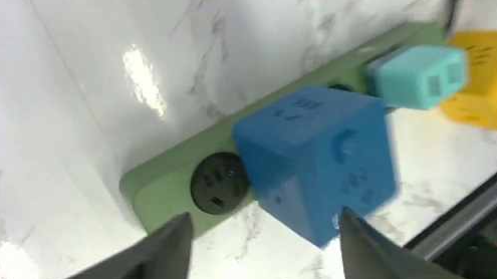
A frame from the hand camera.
- The arm nudges the green power strip directly toward the teal USB block at (418, 76). In which image direction does the green power strip move, right or left?
- Right.
- Would the teal USB block at (418, 76) have a bigger row number than the green power strip in an image array where row 0 is the top?
- No.
- Suppose the gripper picks items starting from the bottom of the frame and working up. Which of the green power strip or the teal USB block at (418, 76) does it pick second?
- The teal USB block.
- Is the teal USB block at (418, 76) the wrong answer to 'which is more to the right in this image, the teal USB block at (418, 76) or the green power strip?'
- No.
